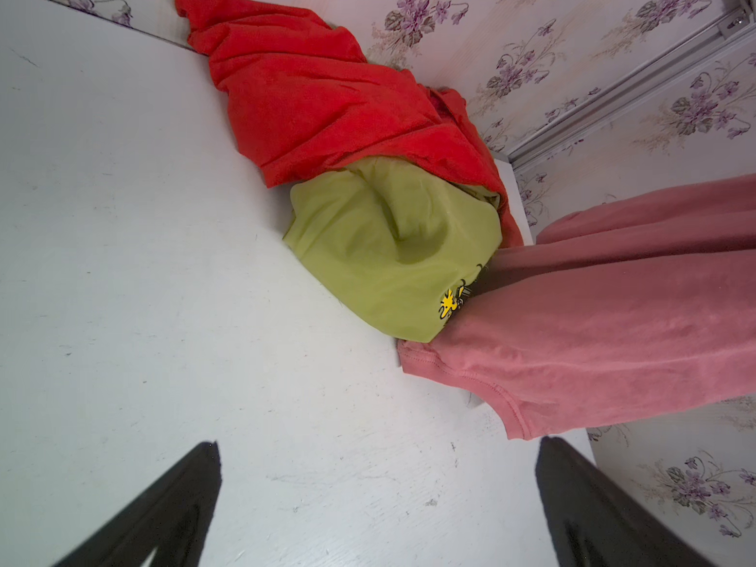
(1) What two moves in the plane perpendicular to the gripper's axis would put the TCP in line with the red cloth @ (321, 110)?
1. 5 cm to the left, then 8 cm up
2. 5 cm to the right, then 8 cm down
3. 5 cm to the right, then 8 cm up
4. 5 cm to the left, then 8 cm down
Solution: 1
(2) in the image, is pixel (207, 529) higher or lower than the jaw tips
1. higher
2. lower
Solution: 2
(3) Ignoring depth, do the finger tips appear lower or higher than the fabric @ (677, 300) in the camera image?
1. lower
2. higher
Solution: 1
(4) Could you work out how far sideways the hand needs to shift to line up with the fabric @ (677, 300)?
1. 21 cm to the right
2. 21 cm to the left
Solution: 1
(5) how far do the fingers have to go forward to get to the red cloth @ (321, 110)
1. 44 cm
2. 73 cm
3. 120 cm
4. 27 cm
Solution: 4
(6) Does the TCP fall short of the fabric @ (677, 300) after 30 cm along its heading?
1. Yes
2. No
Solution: 2
